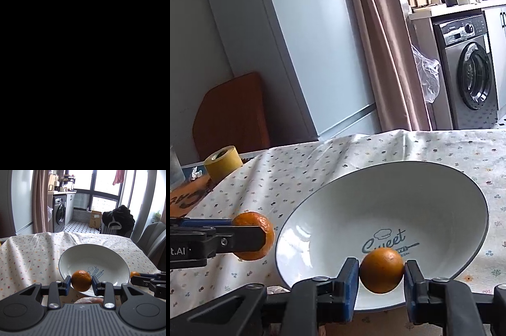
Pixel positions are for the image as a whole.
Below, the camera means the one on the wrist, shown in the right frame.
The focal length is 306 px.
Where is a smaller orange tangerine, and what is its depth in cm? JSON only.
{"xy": [382, 270], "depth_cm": 13.4}
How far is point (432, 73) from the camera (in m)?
1.46
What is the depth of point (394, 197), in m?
0.35
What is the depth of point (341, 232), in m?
0.34
